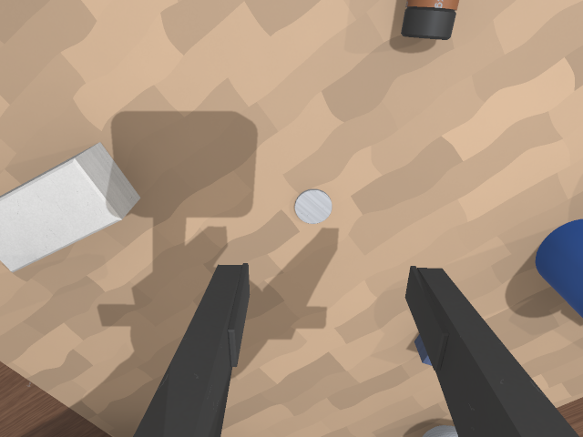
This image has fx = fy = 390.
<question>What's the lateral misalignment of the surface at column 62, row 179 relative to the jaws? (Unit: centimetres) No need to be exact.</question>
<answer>10 cm left</answer>
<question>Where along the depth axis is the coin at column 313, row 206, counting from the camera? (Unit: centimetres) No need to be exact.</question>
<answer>About 19 cm</answer>
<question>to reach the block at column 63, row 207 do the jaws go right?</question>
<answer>Nope</answer>
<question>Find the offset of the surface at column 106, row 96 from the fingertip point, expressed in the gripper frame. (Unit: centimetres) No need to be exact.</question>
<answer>9 cm left, 4 cm up and 8 cm forward</answer>
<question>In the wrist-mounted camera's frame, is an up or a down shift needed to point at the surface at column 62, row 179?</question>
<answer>Up</answer>
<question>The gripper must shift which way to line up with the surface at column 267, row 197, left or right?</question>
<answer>Left</answer>
